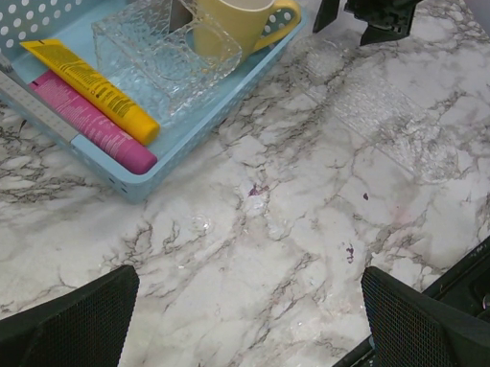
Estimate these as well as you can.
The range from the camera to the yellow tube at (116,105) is 37.2 centimeters.
